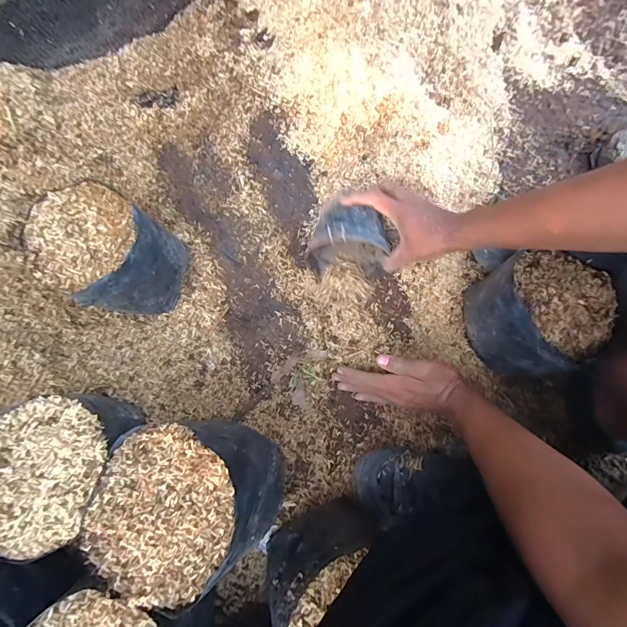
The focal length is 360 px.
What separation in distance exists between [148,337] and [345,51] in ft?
1.921

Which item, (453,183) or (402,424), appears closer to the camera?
(402,424)

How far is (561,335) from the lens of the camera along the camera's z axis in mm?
425

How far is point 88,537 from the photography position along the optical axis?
37.3 cm

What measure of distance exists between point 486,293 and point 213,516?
1.385 feet

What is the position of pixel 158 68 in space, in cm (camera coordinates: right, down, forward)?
(-30.2, -47.8, 70.8)

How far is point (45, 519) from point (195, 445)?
17.3cm

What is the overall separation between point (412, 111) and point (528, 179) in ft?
0.821

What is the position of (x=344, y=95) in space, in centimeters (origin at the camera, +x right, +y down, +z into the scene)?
(5.4, -37.5, 62.6)

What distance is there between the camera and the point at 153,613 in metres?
0.346

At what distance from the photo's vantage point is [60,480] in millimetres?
378

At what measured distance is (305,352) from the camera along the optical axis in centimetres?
58.3

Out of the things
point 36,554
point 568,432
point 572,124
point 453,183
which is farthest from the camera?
point 572,124

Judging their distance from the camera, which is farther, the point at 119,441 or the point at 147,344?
the point at 147,344

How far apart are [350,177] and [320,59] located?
24.1 cm

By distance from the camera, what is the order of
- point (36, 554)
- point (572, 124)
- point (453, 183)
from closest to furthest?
point (36, 554) < point (453, 183) < point (572, 124)

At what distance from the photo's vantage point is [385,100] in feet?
1.942

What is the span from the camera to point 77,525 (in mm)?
375

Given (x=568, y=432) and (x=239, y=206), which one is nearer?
(x=568, y=432)

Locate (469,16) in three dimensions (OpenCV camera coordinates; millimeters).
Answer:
(271, -516, 632)

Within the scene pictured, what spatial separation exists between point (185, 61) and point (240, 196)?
0.323 metres

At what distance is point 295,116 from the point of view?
694mm

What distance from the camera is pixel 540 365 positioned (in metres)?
0.452
